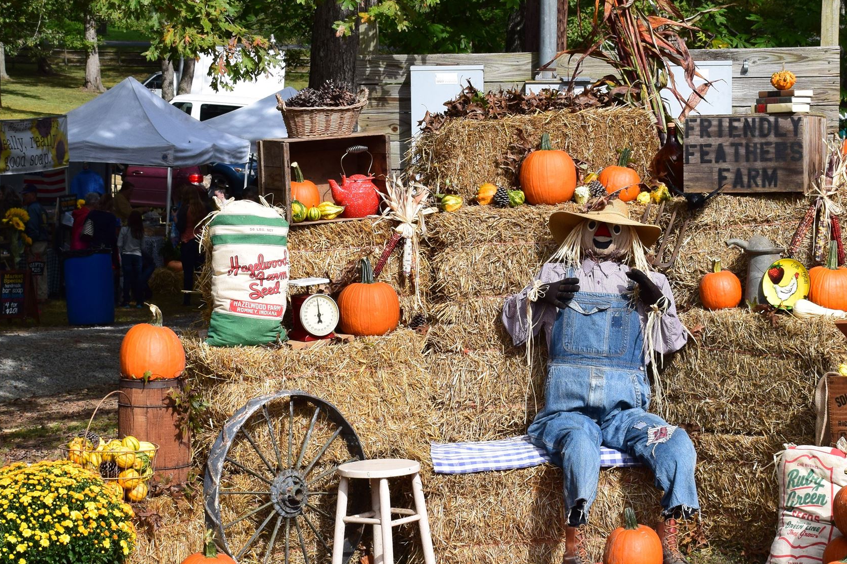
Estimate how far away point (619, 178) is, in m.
7.77
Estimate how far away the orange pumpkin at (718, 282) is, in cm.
721.1
